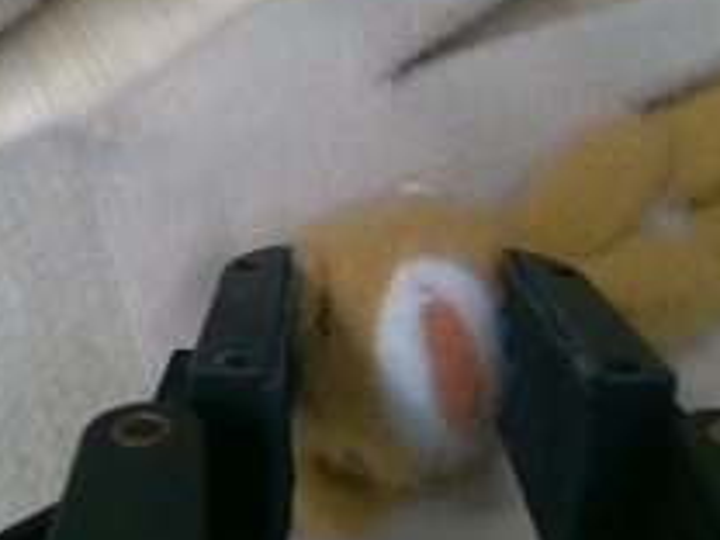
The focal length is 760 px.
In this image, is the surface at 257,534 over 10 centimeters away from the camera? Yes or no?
No

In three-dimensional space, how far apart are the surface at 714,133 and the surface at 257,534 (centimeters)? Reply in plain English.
About 9.4 centimeters.

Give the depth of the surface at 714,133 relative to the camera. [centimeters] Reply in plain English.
Its depth is about 12.1 centimeters.

